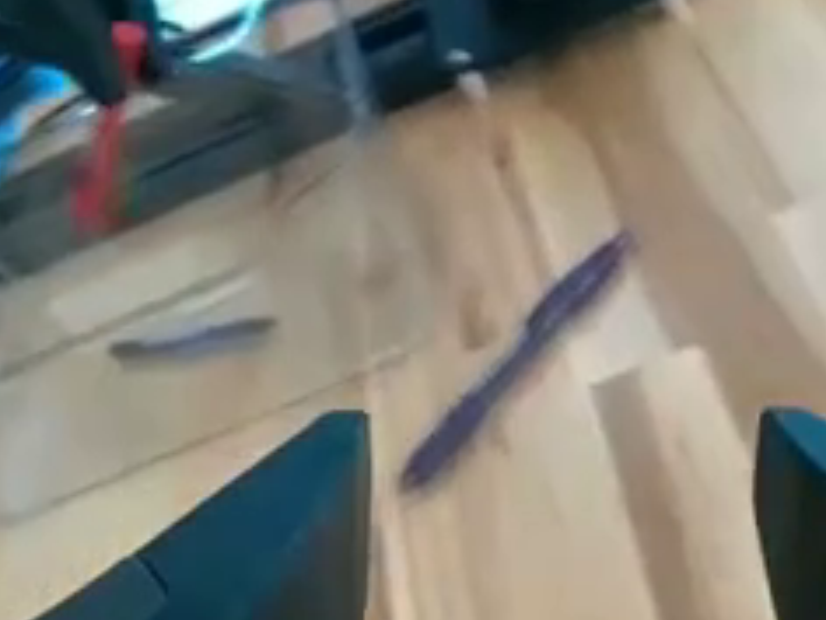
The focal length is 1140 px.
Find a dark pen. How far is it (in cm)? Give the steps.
Position in the image: (582, 281)
Edges: (403, 488), (625, 235)
Size in the image = √((625 − 403)² + (488 − 235)²) = 337 px
True size ≈ 13.5 cm
Depth = focal length × true size ÷ size in the image = 1140 × 13.5 ÷ 337 = 45.7 cm
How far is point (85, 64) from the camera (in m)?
0.28
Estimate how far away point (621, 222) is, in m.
0.47
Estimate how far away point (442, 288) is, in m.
0.49
